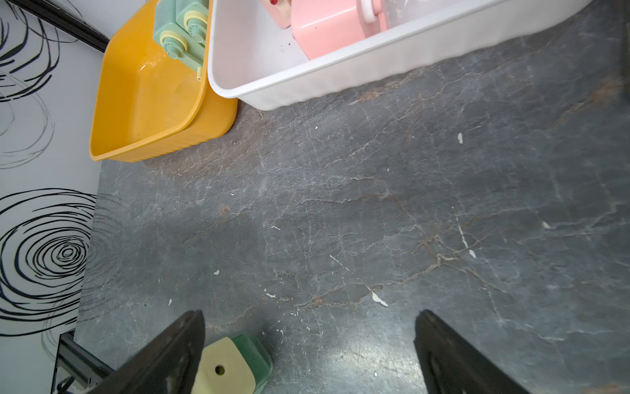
The approach depth from the fingertips to the green sharpener at (238, 365) is about 6.2 centimetres.
With respect to the fingers, the green sharpener at (238, 365) is located on the left.
